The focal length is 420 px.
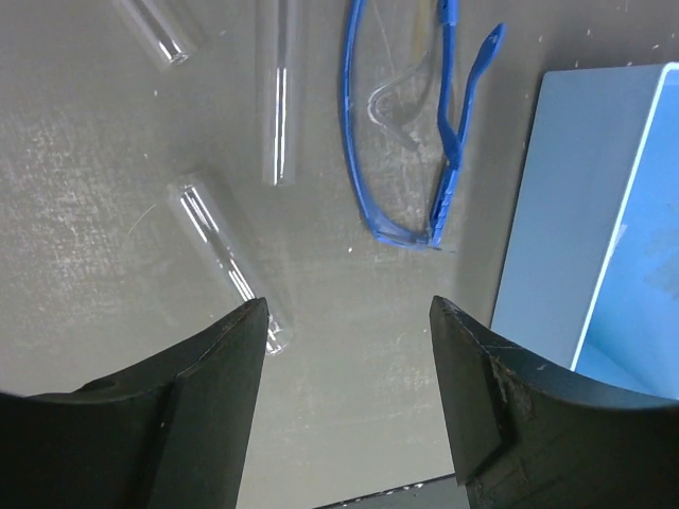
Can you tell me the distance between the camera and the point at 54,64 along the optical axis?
16.8cm

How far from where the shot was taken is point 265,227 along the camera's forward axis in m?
0.210

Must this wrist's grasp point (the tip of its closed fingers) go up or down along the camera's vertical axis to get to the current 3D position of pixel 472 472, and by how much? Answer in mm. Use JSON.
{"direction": "down", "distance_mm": 33}

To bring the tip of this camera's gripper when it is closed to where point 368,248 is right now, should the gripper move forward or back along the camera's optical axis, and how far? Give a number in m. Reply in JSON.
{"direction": "forward", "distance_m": 0.076}

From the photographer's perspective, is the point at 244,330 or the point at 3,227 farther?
the point at 3,227

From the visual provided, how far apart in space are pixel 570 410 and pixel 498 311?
0.207 m

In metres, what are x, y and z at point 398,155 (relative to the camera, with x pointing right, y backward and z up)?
(0.027, -0.209, 0.050)

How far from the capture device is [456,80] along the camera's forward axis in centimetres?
20.1

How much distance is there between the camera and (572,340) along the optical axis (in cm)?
18.6

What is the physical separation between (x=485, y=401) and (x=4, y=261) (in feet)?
0.717

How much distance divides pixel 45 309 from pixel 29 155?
0.249 feet

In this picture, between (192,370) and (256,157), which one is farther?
(256,157)

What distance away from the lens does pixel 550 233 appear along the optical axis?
0.202 metres

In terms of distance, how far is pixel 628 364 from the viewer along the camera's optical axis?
0.238 meters

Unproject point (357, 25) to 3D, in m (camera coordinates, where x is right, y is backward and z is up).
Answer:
(0.005, -0.183, 0.102)

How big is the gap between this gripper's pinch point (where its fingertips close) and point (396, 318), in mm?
102

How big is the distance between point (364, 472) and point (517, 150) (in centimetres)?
23.3

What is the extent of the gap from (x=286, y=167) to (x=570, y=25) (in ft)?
0.509

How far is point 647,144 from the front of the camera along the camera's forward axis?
220 millimetres

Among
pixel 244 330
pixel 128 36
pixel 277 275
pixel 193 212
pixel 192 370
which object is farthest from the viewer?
pixel 277 275

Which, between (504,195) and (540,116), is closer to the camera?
(540,116)

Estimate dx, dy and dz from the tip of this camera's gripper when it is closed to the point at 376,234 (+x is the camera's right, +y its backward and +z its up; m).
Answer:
(0.016, -0.071, 0.030)

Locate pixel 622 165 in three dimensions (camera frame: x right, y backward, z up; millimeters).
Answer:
(106, -157, 34)

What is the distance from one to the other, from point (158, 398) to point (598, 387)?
0.074 m

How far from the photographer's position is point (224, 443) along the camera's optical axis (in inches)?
3.93

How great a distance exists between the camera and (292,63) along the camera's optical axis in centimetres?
18.4

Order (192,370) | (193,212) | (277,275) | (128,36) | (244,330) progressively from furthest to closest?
(277,275), (193,212), (128,36), (244,330), (192,370)
